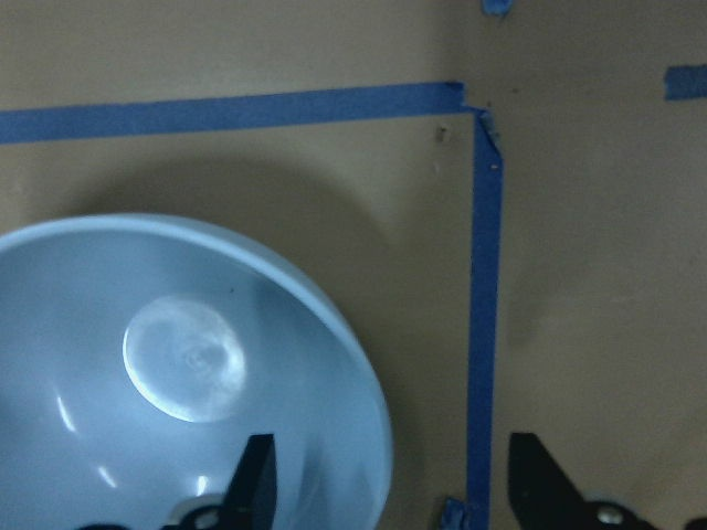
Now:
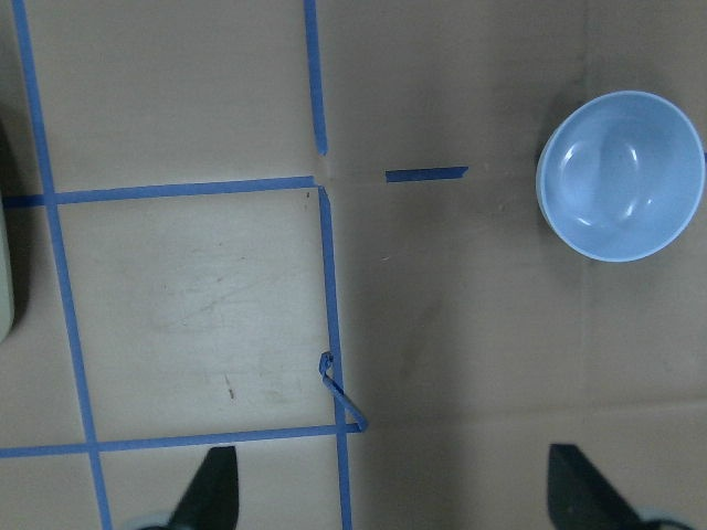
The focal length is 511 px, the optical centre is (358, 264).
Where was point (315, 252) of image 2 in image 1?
[447, 281]
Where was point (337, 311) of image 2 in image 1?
[488, 411]
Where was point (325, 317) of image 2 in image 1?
[459, 422]
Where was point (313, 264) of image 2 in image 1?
[440, 309]
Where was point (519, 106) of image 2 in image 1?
out of view
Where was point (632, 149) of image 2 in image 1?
out of view
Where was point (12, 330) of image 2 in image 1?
out of view
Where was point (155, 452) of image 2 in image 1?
out of view
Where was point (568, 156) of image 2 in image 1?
out of view
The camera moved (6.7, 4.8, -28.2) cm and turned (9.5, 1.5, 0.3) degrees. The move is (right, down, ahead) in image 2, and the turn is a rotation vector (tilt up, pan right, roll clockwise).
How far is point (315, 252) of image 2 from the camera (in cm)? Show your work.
Match in image 1: (447, 281)
Lens distortion: small
Corrected for the turn = (447, 281) rotated by (-9.5, -1.5, -0.3) degrees = (435, 366)
Shift in x = 435 - 315 = 120 px
Pixels from centre = 435 - 358 = 77 px
Depth = (focal length · move right - pixels from centre · move ahead) / shift = (511 · 6.7 - 77 · (-28.2)) / 120 = (3423.7 - (-2171.4)) / 120 = 5595.1 / 120 = 46.6 cm
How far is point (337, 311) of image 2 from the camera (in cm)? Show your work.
Match in image 1: (488, 411)
Lens distortion: small
Corrected for the turn = (488, 411) rotated by (-9.5, -1.5, -0.3) degrees = (483, 506)
Shift in y = 506 - 311 = 195 px
Pixels from centre = 506 - 264 = 242 px
Depth = (focal length · move down - pixels from centre · move ahead) / shift = (511 · 4.8 - 242 · (-28.2)) / 195 = (2452.8 - (-6824.4)) / 195 = 9277.2 / 195 = 47.6 cm
